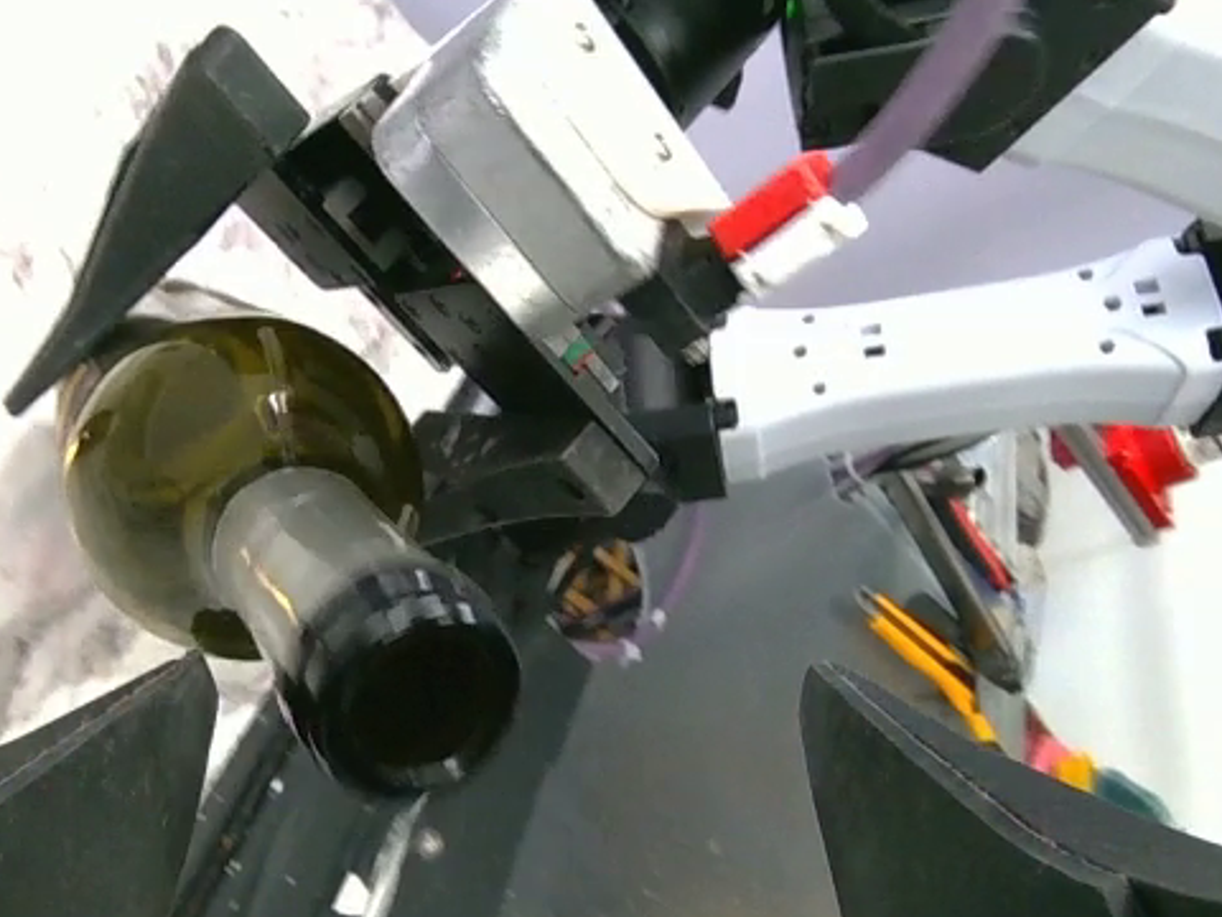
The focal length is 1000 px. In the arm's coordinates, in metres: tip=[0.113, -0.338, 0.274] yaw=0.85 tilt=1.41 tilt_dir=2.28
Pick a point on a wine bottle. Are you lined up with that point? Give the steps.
Wine bottle: pixel (240, 457)
Spot straight below the gripper: (9, 896)
Offset right in the picture ≈ -0.027 m, ignoring height (the point only appears right of the landing spot because of the viewpoint)
Offset up in the picture ≈ 0.055 m
Picture right, in the arm's axes = (cos(yaw), sin(yaw)) = (cos(0.85), sin(0.85)) = (0.660, 0.751)
Picture up, in the arm's axes = (-sin(yaw), cos(yaw)) = (-0.751, 0.660)
Move = offset right · picture right + offset up · picture up = -0.027 · (0.660, 0.751) + 0.055 · (-0.751, 0.660) = (-0.059, 0.016) m
Target = tip + move = (0.113, -0.338) + (-0.059, 0.016) = (0.054, -0.322) m
Distance to move = √((-0.059)² + 0.016²) = 0.061 m
Lined up (within 0.02 m)? 0.061 ≥ 0.02, so no
